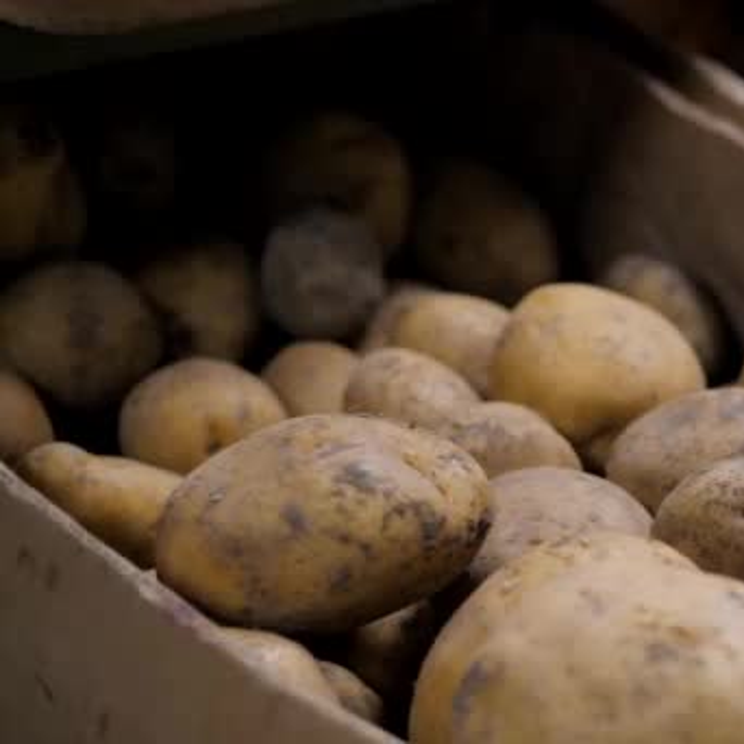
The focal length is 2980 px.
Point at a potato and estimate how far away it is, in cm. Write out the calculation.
Position in the image: (323, 525)
Edge pixels: (157, 551), (484, 494)
Span in pixels = sqrt((484 - 157)^2 + (551 - 494)^2) = 332 px
Real span: about 9.8 cm
Distance = focal length * real span / span in pixels = 2980 * 9.8 / 332 = 88.0 cm
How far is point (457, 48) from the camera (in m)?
1.27
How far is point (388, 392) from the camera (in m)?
1.03
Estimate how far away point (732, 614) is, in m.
0.81
